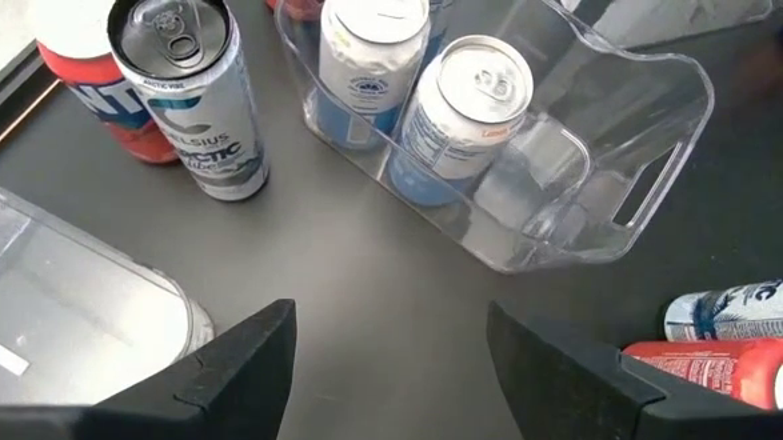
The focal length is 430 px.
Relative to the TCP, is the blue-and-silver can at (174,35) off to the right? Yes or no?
No.

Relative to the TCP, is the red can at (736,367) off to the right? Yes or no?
Yes.

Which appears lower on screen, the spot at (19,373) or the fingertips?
The spot at (19,373).

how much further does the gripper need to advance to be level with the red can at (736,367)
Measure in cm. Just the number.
10.2

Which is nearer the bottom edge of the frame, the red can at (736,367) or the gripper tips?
The red can at (736,367).

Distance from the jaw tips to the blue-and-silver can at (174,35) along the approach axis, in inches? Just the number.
4.6

